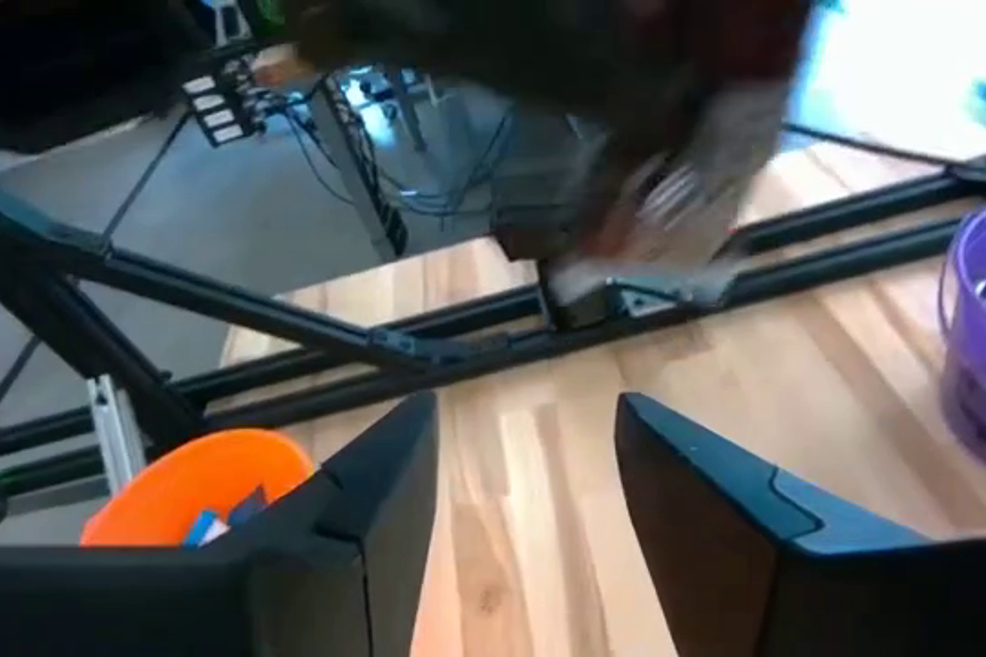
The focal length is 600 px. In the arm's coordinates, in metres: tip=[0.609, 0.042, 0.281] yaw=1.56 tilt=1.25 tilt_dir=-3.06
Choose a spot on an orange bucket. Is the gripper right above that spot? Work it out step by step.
Orange bucket: at (207, 475)
Going straight down, the gripper lands: below the picture
Error right in the picture ≈ -0.240 m
Error up in the picture ≈ 0.154 m
Picture right, in the arm's axes = (cos(yaw), sin(yaw)) = (cos(1.56), sin(1.56)) = (0.011, 1.000)
Picture up, in the arm's axes = (-sin(yaw), cos(yaw)) = (-1.000, 0.011)
Move = error right × picture right + error up × picture up = -0.240 × (0.011, 1.000) + 0.154 × (-1.000, 0.011) = (-0.157, -0.238) m
Target = tip + move = (0.609, 0.042) + (-0.157, -0.238) = (0.452, -0.196) m
Length of the move = √((-0.157)² + (-0.238)²) = 0.285 m
Lined up (within 0.02 m)? 0.285 ≥ 0.02, so no
